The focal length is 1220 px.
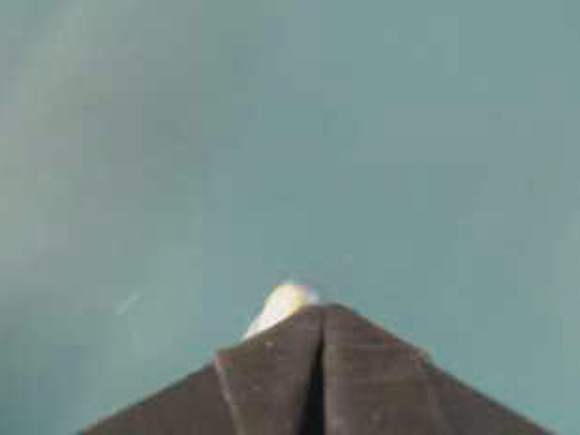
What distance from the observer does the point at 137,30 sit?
0.996 feet

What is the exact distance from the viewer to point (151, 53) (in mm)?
301

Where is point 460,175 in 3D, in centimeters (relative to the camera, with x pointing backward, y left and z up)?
(-29.1, -4.1, 1.0)

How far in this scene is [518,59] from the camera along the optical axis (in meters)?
0.305

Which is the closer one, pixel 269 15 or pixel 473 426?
pixel 473 426

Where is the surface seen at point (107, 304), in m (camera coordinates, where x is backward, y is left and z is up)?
(-0.274, 0.041, -0.020)

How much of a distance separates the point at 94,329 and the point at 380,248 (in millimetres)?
67

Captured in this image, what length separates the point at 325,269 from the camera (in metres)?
0.279

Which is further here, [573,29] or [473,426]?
[573,29]

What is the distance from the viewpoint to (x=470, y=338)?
27.3cm

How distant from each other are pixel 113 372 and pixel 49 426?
0.018 m

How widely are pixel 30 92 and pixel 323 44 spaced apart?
72 mm

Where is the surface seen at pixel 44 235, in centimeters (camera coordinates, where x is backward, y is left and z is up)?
(-28.0, 5.6, -0.4)

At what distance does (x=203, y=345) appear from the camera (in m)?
0.270

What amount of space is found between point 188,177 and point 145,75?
0.096 ft

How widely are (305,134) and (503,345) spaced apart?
69 mm

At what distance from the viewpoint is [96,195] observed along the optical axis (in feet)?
0.934

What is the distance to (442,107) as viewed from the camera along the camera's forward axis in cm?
29.8

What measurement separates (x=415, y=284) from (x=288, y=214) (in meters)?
0.034

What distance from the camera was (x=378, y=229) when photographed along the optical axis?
0.284 m
